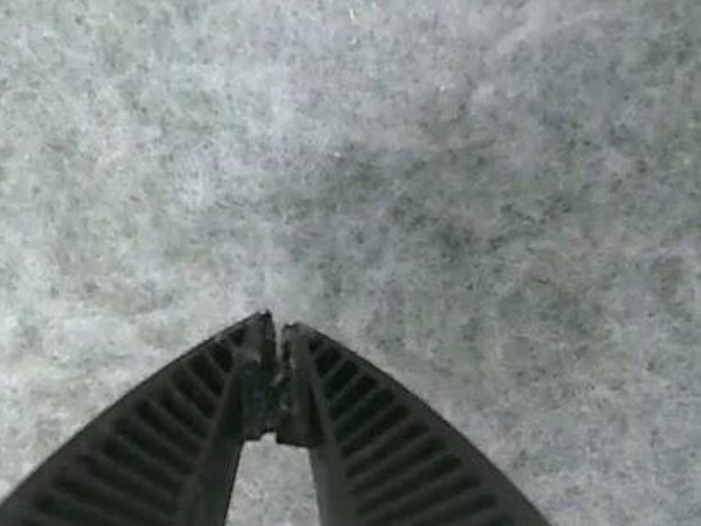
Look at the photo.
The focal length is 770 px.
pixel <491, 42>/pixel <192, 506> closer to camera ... pixel <192, 506>
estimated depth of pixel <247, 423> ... 11.7 cm
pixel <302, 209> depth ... 13.7 cm
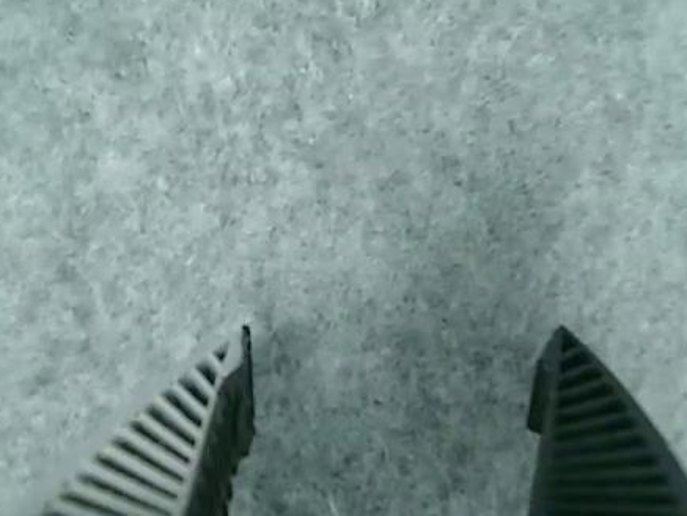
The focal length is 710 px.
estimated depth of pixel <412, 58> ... 13.9 cm
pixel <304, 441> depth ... 13.9 cm
